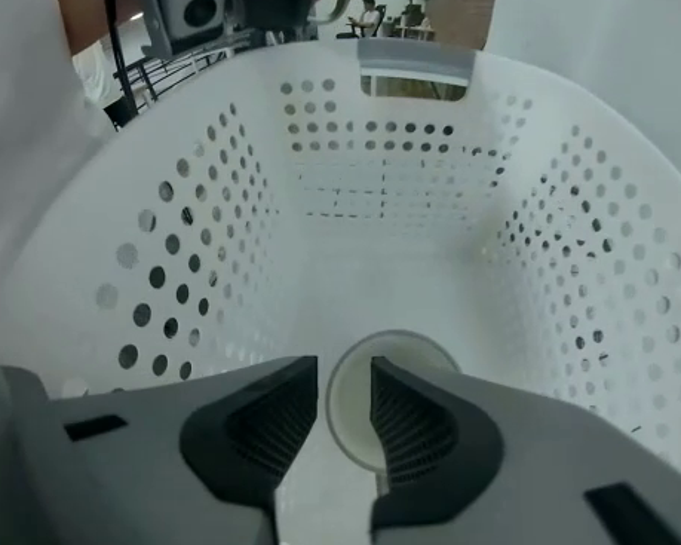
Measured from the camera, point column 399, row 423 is 8.3 centimeters away.
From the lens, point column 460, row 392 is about 6.6 centimeters away.
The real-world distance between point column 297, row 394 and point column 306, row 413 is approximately 2.1 centimeters.
